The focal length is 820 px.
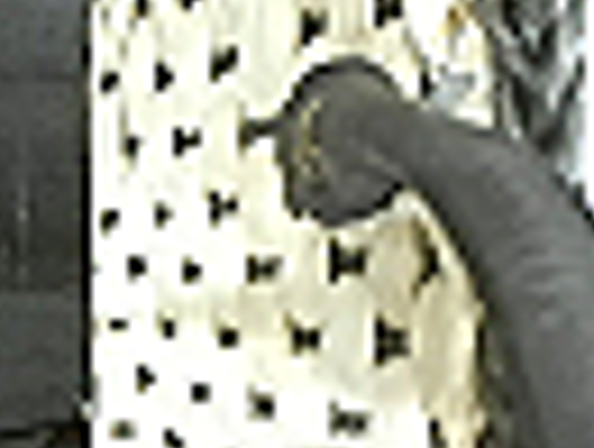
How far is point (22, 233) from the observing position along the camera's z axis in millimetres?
816

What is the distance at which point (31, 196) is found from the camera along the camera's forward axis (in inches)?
32.39

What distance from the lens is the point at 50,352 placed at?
82.0 centimetres

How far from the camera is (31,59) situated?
834 millimetres

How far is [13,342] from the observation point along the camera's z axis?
80.3cm
